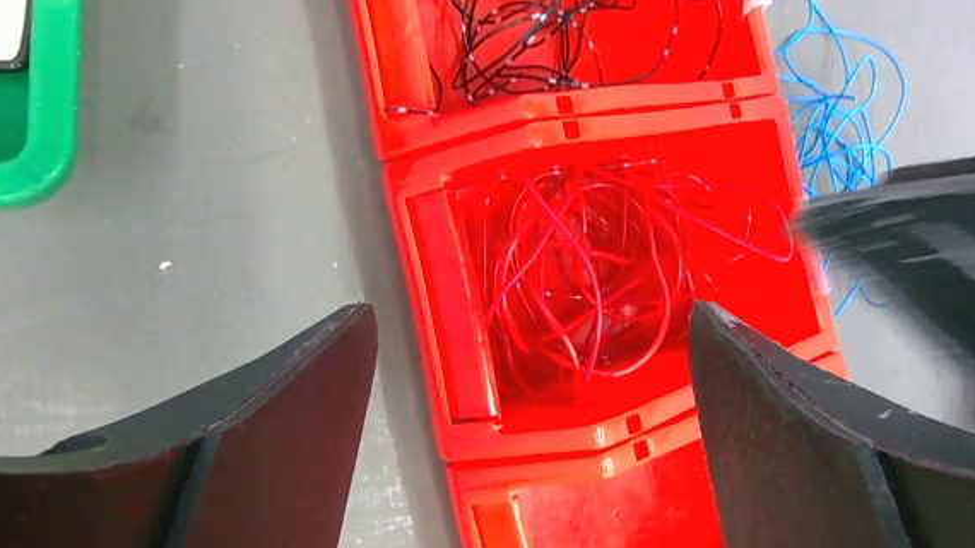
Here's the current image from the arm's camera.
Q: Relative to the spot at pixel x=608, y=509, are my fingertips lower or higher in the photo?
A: In the photo, the fingertips appear higher than the spot at pixel x=608, y=509.
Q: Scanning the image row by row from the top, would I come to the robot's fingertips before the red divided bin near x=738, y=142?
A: No.
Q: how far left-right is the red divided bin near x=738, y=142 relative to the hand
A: Best guess: 9.8cm right.
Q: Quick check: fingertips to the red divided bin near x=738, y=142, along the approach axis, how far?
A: Something like 15.4cm.
